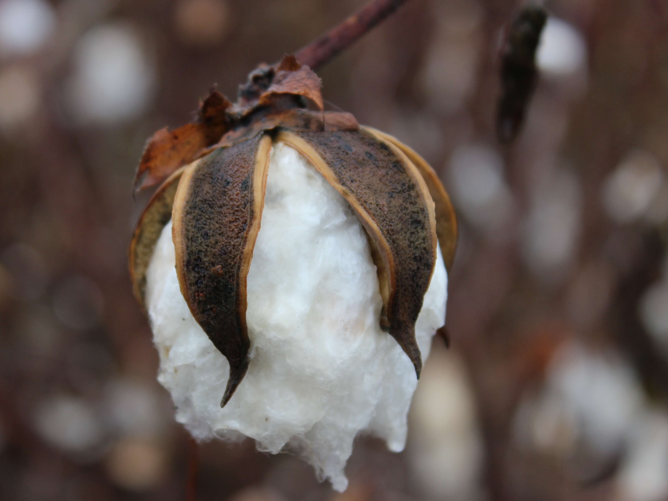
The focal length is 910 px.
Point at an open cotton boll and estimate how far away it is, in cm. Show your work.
Position in the image: (296, 334)
Opposite edges: (291, 149), (322, 477)
Size in pixels = √((322 - 291)² + (477 - 149)²) = 329 px
True size ≈ 4.8 cm
Depth = focal length · true size / size in pixels = 910 · 4.8 / 329 = 13.3 cm
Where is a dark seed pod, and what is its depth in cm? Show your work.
Position in the image: (240, 198)
Opposite edges: (138, 175), (454, 216)
Size in pixels = √((454 - 138)² + (216 - 175)²) = 319 px
True size ≈ 4.5 cm
Depth = focal length · true size / size in pixels = 910 · 4.5 / 319 = 12.8 cm
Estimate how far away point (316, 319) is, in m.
0.13
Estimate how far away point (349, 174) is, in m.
0.13
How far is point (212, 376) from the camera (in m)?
0.14
